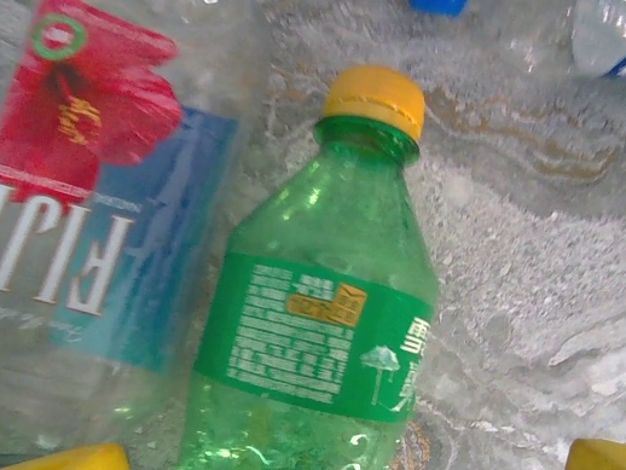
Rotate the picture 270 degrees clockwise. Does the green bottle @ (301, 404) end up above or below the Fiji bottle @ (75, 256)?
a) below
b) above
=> b
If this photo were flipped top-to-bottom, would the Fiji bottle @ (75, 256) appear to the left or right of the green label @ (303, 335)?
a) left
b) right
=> a
